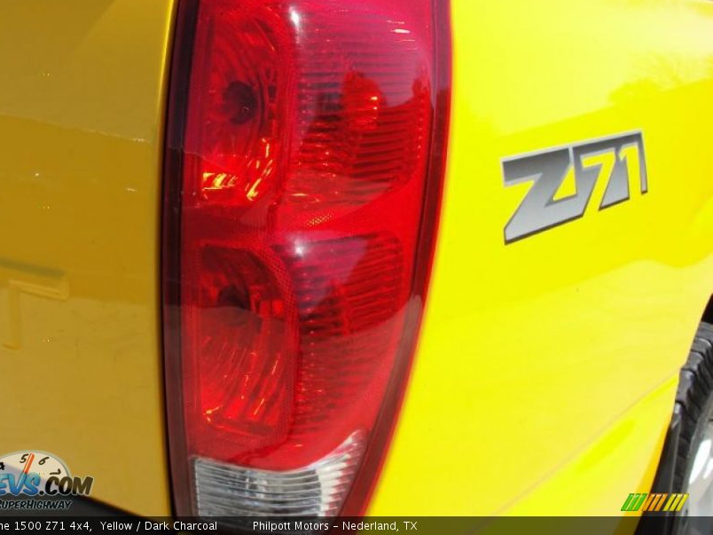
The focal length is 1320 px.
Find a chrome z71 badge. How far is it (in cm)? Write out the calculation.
Position in the image: (583, 179)
Edge pixels: (503, 231), (643, 149)
Size in the image = sqrt((643 - 503)^2 + (231 - 149)^2) = 162 px
Real size: about 14.1 cm
Depth = focal length * real size / size in the image = 1320 * 14.1 / 162 = 114.9 cm
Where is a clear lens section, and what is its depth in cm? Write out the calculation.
Position in the image: (277, 486)
Edge pixels: (197, 495), (351, 477)
Size in the image = sqrt((351 - 197)^2 + (495 - 477)^2) = 155 px
Real size: about 12.4 cm
Depth = focal length * real size / size in the image = 1320 * 12.4 / 155 = 105.6 cm
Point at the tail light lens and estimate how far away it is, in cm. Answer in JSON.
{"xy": [297, 214], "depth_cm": 101.1}
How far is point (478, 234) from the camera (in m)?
1.069
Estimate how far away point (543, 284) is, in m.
1.160
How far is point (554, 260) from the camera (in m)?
1.167
